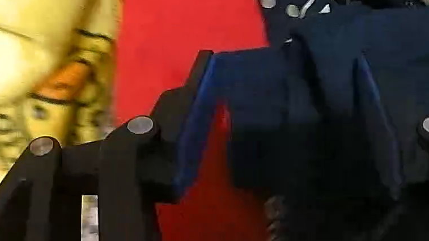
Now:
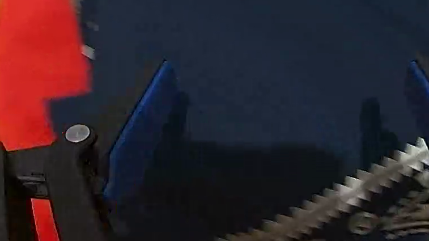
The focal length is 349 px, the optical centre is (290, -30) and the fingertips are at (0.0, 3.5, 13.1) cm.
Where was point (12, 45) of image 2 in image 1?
out of view
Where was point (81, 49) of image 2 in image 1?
out of view
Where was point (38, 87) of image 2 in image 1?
[190, 32]
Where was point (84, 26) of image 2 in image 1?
out of view
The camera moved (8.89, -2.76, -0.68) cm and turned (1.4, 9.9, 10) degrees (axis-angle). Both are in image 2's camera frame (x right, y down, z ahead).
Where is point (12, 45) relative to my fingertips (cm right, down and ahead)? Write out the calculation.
In image 1: out of view, so can't triangulate
Depth ~ 17.9 cm
Right of the camera ~ -19.2 cm
Down from the camera ~ 5.1 cm
Offset = (right, down, depth) - fingertips = (-19.2, 5.1, 17.9) - (0.0, 3.5, 13.1) = (-19.2, 1.6, 4.8) cm
Between the fingers? no
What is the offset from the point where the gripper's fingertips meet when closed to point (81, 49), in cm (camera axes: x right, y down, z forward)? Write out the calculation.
In image 1: out of view, so can't triangulate
Depth ~ 19.8 cm
Right of the camera ~ -13.9 cm
Down from the camera ~ 5.2 cm
Offset = (right, down, depth) - fingertips = (-13.9, 5.2, 19.8) - (0.0, 3.5, 13.1) = (-13.9, 1.7, 6.7) cm
Between the fingers? no
